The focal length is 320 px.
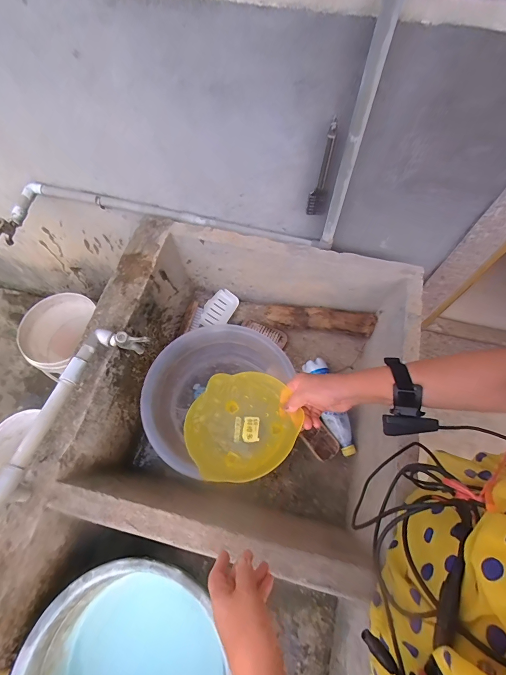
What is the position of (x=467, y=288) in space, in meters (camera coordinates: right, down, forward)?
(0.592, -0.137, 0.896)

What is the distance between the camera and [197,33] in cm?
49.5

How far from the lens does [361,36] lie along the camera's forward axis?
0.451 m

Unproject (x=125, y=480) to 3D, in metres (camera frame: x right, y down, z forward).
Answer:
(-0.260, 0.293, 0.662)

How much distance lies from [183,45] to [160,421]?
26.79 inches

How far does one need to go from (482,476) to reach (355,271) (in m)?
0.477

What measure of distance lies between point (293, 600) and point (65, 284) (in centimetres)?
140.4

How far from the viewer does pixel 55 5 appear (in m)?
0.508

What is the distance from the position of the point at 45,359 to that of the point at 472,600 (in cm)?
141.2

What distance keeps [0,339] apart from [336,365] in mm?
1544

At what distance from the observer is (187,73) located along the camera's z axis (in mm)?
555

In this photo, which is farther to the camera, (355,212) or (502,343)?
(502,343)

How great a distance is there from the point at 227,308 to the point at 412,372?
0.570 m

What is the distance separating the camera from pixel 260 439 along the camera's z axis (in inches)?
21.80

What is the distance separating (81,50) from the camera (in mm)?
560

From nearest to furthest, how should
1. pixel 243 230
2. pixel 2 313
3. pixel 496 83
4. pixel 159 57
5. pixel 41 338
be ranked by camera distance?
pixel 496 83, pixel 159 57, pixel 243 230, pixel 41 338, pixel 2 313

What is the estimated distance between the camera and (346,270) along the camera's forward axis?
0.771 metres

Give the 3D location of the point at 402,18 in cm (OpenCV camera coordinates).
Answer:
(19.6, -41.9, 42.6)

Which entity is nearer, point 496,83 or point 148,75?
point 496,83

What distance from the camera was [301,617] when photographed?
633 mm

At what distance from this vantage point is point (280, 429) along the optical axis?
1.814 ft

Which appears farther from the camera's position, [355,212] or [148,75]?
[355,212]

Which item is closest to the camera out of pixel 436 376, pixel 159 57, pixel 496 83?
pixel 436 376
